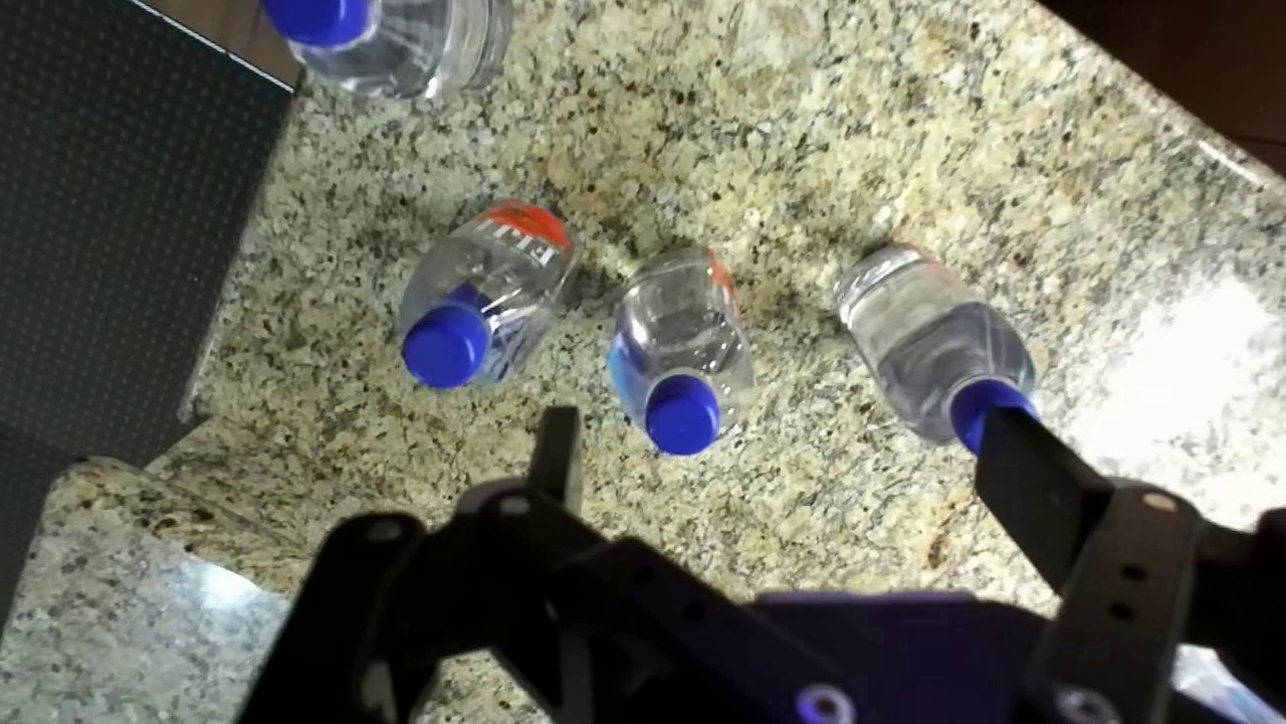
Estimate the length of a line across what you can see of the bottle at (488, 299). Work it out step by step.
Real span ≈ 6.4 cm
Edge pixels: (423, 256), (542, 336)
Span in pixels = √((542 − 423)² + (336 − 256)²) = 143 px
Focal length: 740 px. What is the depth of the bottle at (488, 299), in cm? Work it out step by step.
Distance from the camera = focal length × real span / span in pixels = 740 × 6.4 / 143 = 33.1 cm
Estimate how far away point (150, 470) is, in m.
0.444
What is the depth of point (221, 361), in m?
0.496
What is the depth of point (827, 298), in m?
0.460
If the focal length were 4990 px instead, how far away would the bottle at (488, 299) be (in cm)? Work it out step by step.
Distance from the camera = focal length × real span / span in pixels = 4990 × 6.4 / 143 = 223.3 cm
